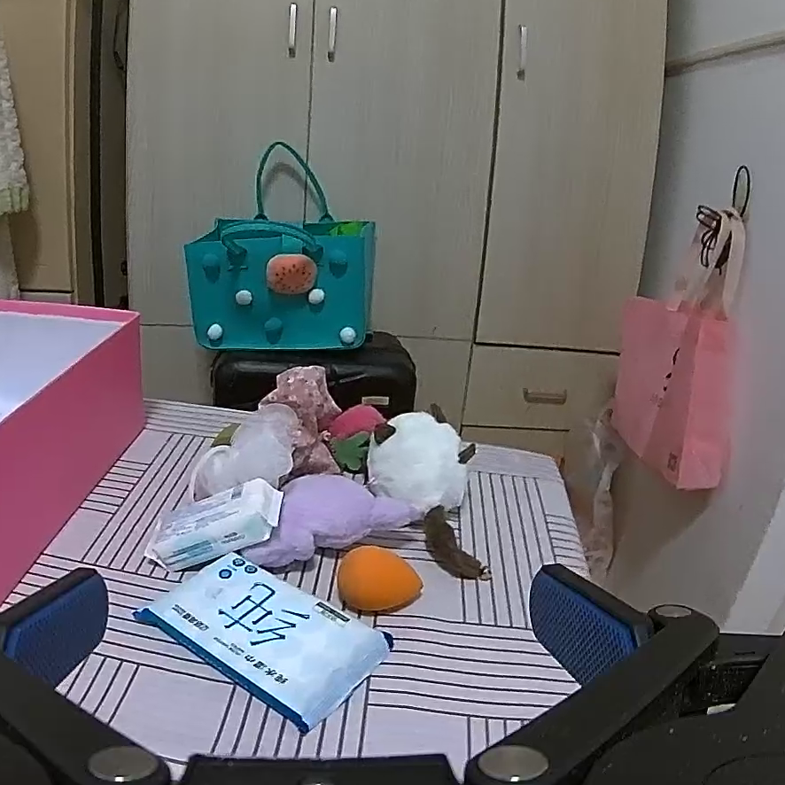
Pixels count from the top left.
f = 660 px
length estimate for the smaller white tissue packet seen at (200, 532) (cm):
9
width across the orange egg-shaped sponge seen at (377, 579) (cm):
5
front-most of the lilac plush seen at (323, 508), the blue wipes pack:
blue wipes pack
